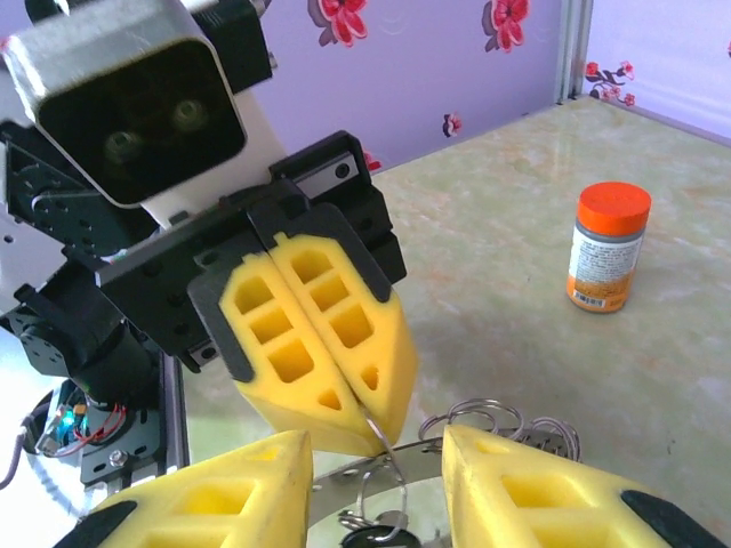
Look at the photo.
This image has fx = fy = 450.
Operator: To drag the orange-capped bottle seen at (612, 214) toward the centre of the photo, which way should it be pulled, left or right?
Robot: left
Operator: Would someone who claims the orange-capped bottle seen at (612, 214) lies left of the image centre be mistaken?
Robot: yes
